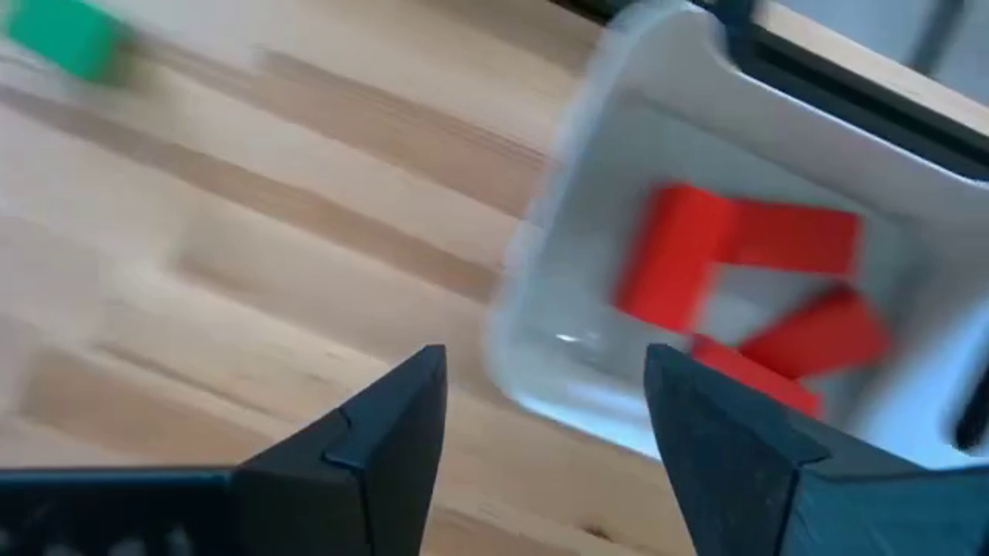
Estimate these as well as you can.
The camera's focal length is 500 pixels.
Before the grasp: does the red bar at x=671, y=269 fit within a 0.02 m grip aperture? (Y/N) N
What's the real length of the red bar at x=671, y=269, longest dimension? 0.061 m
